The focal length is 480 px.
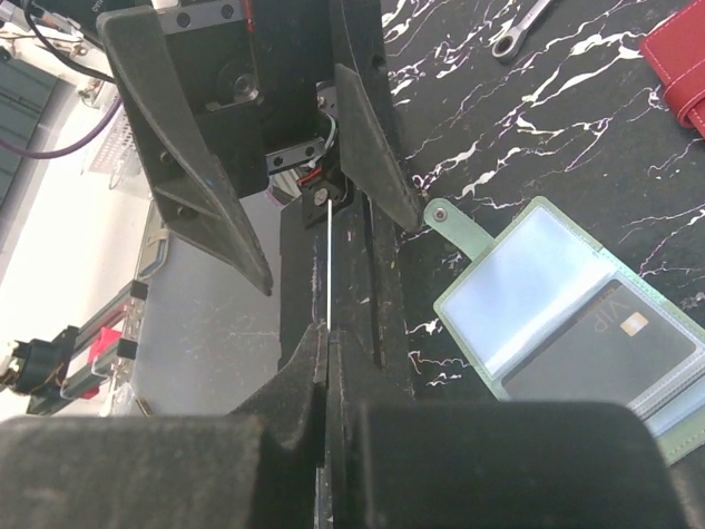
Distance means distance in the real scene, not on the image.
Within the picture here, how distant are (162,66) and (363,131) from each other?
0.306ft

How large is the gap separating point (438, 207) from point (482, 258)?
0.050 metres

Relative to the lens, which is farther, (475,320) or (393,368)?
(393,368)

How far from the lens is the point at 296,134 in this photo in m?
0.265

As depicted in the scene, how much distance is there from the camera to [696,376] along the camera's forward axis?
217 millimetres

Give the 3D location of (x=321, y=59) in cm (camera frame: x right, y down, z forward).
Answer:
(-1.6, -10.2, 24.0)

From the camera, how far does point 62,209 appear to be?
2.320 metres

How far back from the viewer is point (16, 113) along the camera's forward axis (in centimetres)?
237.3

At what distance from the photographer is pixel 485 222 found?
1.146ft

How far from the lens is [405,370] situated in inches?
13.88

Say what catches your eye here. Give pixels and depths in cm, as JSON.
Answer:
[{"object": "dark card", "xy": [606, 344], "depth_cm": 24.8}]

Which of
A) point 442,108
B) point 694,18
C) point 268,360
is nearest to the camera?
point 694,18

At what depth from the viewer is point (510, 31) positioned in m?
0.390

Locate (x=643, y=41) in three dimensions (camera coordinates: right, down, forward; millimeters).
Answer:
(171, -131, 288)

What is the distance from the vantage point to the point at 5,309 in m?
1.975

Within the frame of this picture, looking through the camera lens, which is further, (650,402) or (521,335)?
(521,335)

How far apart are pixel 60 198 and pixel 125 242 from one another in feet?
1.300

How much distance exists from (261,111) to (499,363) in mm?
197
